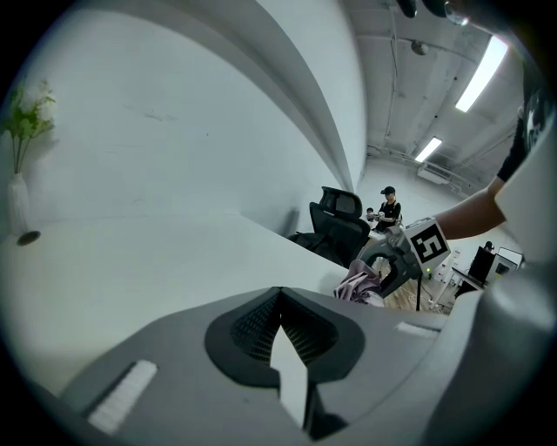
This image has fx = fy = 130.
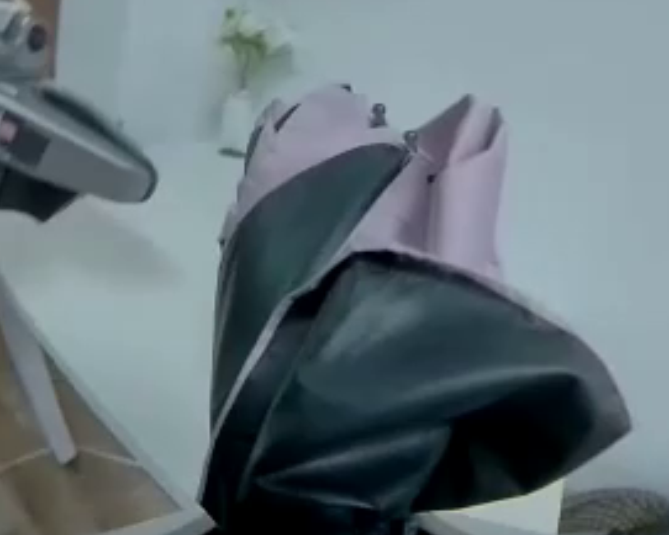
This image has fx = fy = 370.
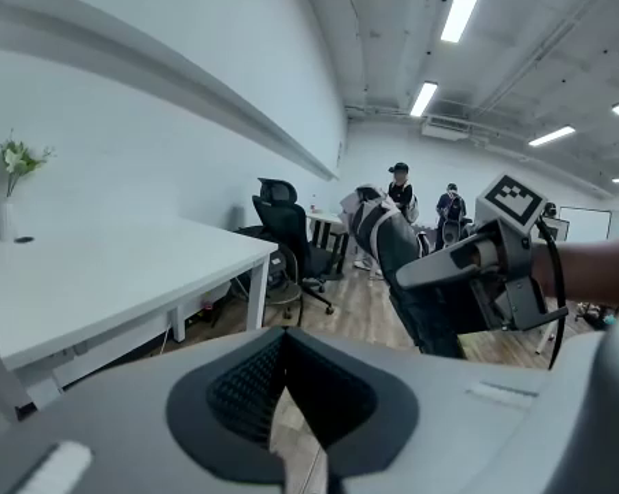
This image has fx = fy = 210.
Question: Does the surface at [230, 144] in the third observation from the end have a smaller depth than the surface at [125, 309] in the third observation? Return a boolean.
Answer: False

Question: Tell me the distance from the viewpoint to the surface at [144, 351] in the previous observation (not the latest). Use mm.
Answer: Around 264 mm.

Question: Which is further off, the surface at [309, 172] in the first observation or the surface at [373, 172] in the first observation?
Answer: The surface at [373, 172] in the first observation.

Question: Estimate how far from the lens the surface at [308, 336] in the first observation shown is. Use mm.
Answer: Around 69 mm.

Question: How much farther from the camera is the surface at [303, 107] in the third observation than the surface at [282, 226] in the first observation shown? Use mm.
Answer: 812 mm.

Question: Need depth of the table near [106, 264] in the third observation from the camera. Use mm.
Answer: Around 344 mm.

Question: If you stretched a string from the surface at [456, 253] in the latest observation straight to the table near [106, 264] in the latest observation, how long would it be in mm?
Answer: Around 627 mm.

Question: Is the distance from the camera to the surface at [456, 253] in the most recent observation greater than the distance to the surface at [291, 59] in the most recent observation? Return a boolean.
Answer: False

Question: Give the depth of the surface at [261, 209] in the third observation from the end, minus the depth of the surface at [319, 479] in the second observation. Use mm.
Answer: 637 mm.

